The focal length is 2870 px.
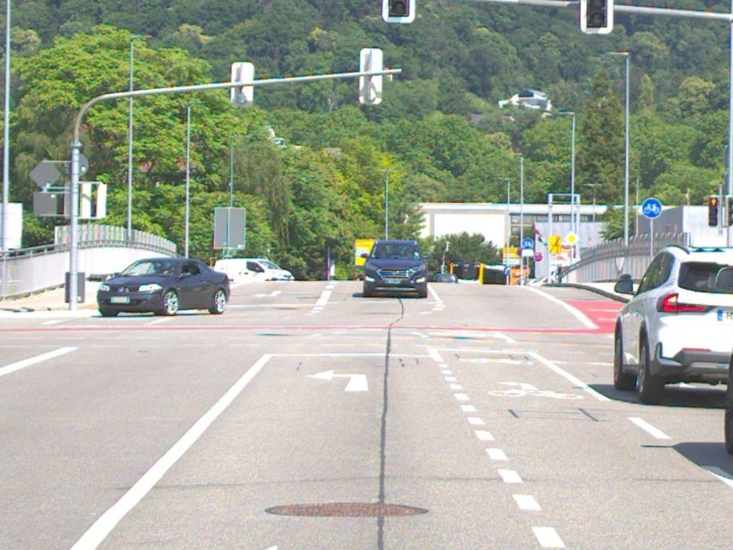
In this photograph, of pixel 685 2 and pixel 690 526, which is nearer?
pixel 690 526

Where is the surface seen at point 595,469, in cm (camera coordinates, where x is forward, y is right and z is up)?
(1923, 154, -129)

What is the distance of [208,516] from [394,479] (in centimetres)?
257

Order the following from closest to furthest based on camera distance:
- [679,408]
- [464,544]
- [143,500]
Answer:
[464,544]
[143,500]
[679,408]

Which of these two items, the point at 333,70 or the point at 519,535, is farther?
the point at 333,70

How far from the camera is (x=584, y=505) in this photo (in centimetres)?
1641

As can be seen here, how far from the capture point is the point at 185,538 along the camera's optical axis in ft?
47.3

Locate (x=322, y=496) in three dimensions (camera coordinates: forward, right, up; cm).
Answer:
(1648, -25, -126)

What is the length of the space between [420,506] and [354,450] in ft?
13.6

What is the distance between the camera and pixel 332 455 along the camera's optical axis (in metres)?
19.8

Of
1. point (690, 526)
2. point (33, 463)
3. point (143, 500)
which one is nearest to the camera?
point (690, 526)

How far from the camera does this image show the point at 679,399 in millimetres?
28550

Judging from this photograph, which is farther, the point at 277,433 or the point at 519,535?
the point at 277,433

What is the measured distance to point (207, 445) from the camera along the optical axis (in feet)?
68.0

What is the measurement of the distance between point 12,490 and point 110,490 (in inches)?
23.6

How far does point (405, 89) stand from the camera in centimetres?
6962

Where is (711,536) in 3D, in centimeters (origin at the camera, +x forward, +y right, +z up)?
(1479, 178, -134)

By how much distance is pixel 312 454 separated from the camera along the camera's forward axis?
19796 mm

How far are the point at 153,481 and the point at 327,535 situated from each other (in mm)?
3446

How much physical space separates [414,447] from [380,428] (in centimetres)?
204

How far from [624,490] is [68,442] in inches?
196

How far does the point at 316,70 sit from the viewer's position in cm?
6942

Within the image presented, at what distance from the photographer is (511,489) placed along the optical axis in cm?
1736
